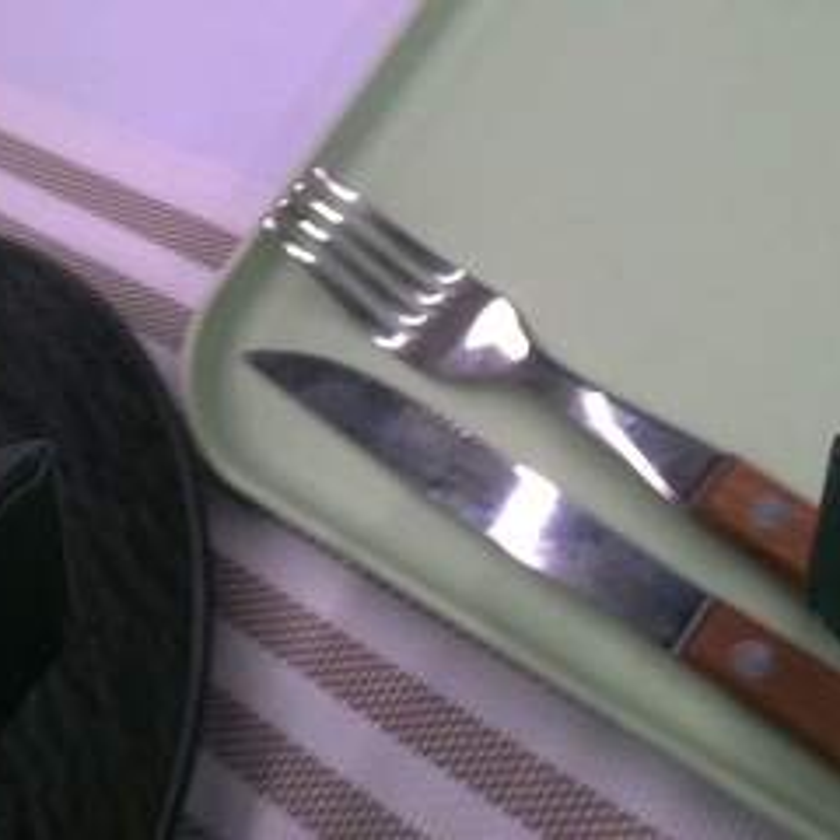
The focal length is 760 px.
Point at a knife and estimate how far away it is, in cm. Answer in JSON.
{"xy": [477, 484], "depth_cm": 15.3}
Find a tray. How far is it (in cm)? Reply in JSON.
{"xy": [768, 194], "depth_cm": 16.3}
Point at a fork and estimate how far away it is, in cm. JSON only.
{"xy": [432, 313], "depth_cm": 17.1}
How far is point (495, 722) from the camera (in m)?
0.141
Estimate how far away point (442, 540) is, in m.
0.152
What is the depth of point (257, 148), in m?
0.203
